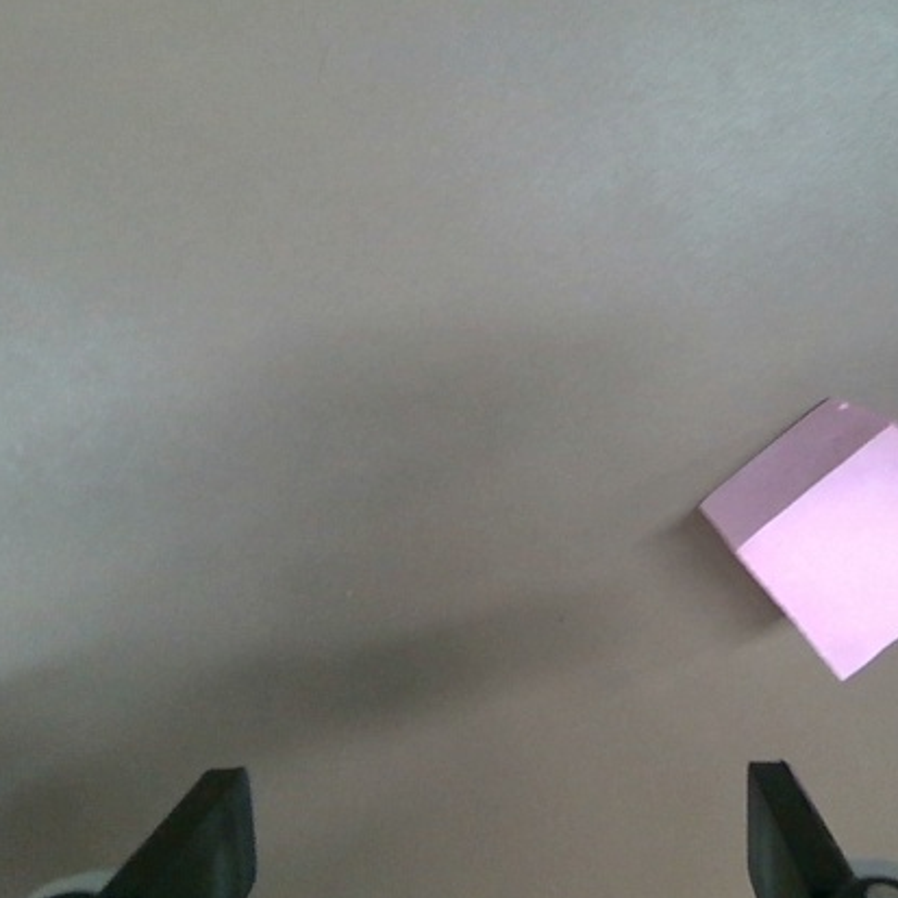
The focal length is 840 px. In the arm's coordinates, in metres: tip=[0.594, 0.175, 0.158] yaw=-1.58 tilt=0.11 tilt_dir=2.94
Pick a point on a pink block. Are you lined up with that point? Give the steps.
Pink block: pixel (842, 520)
Spot straight below the gripper: (536, 529)
Gap right in the image ≈ 0.099 m
Gap up in the image ≈ 0.019 m
Image right, in the arm's axes = (cos(yaw), sin(yaw)) = (cos(-1.58), sin(-1.58)) = (-0.009, -1.000)
Image up, in the arm's axes = (-sin(yaw), cos(yaw)) = (1.000, -0.009)
Move = gap right × image right + gap up × image up = 0.099 × (-0.009, -1.000) + 0.019 × (1.000, -0.009) = (0.018, -0.099) m
Target = tip + move = (0.594, 0.175) + (0.018, -0.099) = (0.612, 0.076) m
Distance to move = √(0.018² + (-0.099)²) = 0.101 m
Lined up (within 0.02 m)? 0.101 ≥ 0.02, so no
